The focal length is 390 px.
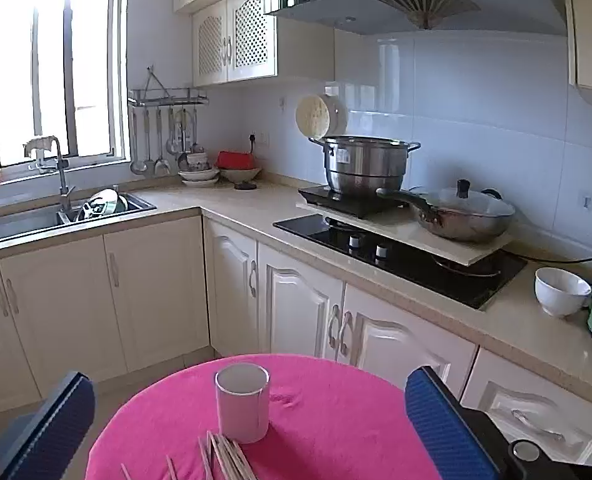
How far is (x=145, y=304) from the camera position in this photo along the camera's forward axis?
59.24 inches

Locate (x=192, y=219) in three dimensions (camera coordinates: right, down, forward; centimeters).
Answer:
(-42.2, -8.8, 155.2)

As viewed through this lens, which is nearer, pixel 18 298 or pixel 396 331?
pixel 396 331

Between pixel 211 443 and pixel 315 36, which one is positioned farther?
pixel 315 36

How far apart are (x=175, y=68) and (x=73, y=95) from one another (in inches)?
22.17

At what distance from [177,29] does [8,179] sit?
1182 mm

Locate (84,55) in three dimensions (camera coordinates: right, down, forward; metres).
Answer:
(-1.057, -0.986, 1.624)

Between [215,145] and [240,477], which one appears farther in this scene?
[215,145]

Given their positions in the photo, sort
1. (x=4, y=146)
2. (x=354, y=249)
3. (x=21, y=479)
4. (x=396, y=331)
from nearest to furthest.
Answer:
(x=21, y=479) → (x=396, y=331) → (x=354, y=249) → (x=4, y=146)

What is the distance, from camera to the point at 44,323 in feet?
3.991

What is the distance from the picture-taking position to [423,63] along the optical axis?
1.270 meters

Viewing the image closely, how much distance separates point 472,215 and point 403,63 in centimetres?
74.9

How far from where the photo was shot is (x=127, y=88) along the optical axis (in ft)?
5.647

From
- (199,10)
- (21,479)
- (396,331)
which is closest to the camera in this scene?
(21,479)

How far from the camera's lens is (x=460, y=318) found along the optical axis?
76.1 centimetres

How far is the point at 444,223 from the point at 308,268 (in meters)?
0.409

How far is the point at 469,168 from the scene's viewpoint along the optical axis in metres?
1.231

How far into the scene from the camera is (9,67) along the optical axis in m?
1.367

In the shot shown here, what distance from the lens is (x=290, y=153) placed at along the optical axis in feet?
6.394

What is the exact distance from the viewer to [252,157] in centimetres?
218.4

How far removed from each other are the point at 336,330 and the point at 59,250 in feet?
3.270

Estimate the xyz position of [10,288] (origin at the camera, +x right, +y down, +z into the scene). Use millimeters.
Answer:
(-1013, 159, 1102)

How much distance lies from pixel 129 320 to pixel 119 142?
0.964 m
